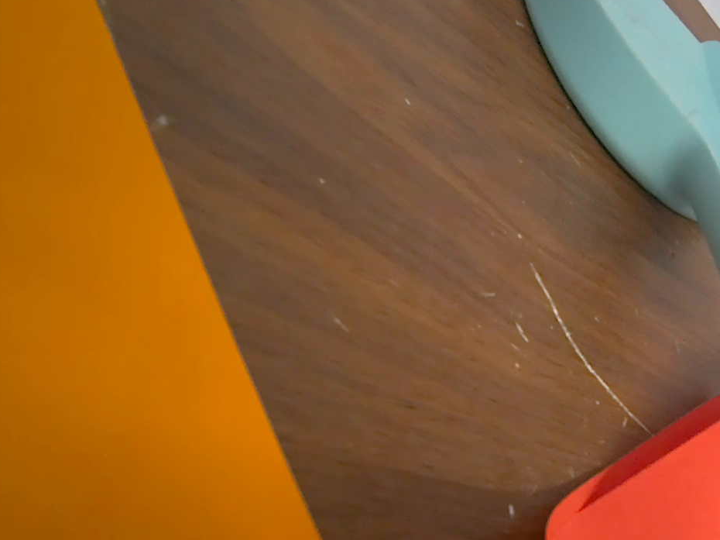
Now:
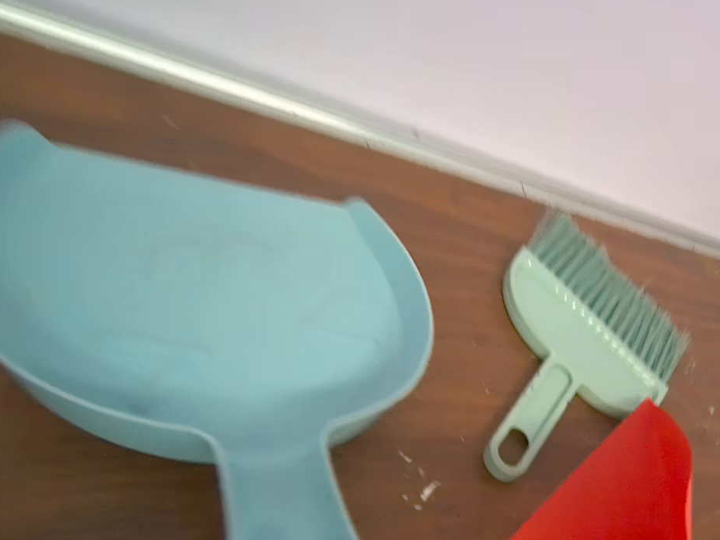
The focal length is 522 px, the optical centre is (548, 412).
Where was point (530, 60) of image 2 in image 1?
out of view
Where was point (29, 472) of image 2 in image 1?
[540, 106]
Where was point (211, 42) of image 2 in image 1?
out of view
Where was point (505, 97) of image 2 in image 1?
out of view
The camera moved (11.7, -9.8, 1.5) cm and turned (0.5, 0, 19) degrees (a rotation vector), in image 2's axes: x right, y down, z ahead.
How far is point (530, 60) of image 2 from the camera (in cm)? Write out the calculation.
In image 1: out of view, so can't triangulate
Depth by eye ≈ 31.3 cm
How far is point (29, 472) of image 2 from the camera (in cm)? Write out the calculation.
In image 1: (540, 106)
Lens distortion: small, but non-square pixels can throw off triangulation
Depth by eye ≈ 14.8 cm
